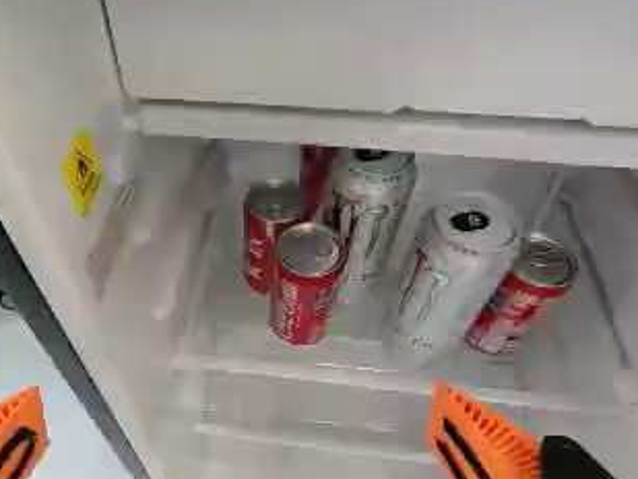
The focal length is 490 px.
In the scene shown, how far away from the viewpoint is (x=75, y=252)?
0.209m

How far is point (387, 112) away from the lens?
0.223 meters

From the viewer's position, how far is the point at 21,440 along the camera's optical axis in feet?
0.479

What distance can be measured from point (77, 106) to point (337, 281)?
0.242 m

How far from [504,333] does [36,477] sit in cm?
70.4

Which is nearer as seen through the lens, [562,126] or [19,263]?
[19,263]

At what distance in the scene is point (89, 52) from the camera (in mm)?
198

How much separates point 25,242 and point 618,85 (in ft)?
0.765

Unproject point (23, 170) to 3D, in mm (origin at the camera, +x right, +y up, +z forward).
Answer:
(-105, 25, 164)

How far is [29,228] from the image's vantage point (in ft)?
0.578

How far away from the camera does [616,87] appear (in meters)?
0.208

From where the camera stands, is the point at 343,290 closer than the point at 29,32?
No

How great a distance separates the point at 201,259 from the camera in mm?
486

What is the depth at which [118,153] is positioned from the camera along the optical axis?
24.2 centimetres

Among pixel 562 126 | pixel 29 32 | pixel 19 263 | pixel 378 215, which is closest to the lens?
pixel 29 32

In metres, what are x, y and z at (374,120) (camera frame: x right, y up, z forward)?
(0.023, 0.051, 0.227)

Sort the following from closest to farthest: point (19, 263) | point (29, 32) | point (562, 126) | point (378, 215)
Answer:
point (29, 32) < point (19, 263) < point (562, 126) < point (378, 215)

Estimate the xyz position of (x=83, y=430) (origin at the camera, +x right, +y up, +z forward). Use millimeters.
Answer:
(-386, -314, 735)

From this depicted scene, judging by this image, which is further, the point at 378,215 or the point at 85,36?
the point at 378,215

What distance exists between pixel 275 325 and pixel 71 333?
22.0 cm

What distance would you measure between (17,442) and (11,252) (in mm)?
81

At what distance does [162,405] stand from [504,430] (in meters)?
0.301

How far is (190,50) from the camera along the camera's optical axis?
20.1cm
